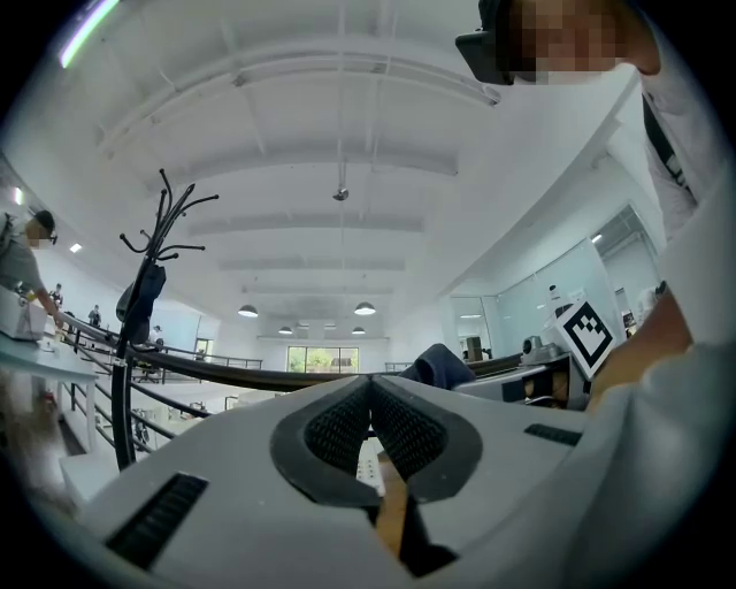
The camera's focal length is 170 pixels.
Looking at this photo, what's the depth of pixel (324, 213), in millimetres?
3955 millimetres
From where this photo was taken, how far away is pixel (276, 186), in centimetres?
309.9 centimetres
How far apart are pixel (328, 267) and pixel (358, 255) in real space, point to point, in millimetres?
1090 millimetres
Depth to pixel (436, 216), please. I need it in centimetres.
409.8 centimetres
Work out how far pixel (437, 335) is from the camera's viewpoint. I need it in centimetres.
464.2 centimetres
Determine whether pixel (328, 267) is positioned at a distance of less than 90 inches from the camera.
nope
